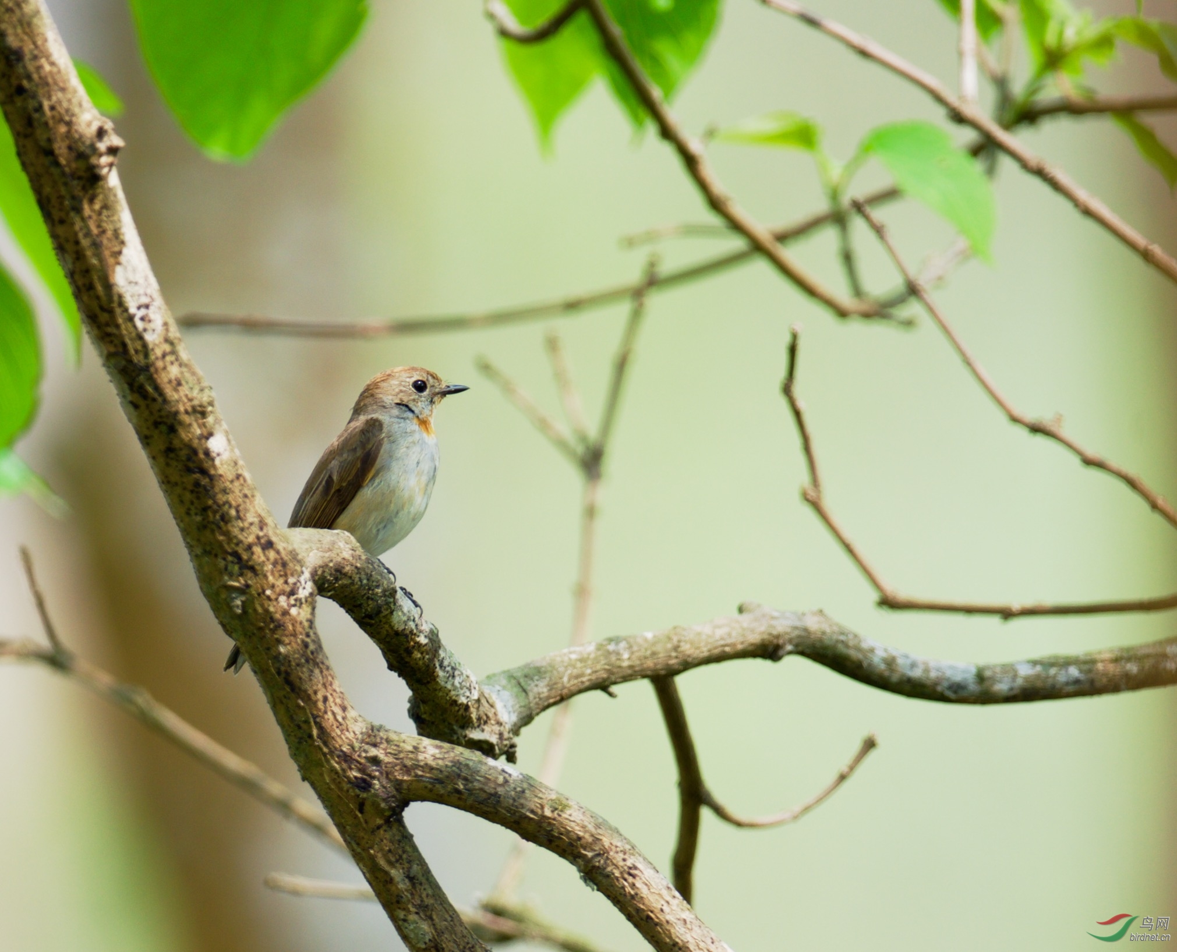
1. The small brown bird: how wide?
About 3.7 cm.
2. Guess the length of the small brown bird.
It's 12.0 cm long.
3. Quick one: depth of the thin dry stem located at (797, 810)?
I'd say 48.3 cm.
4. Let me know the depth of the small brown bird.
Estimated at 50.4 cm.
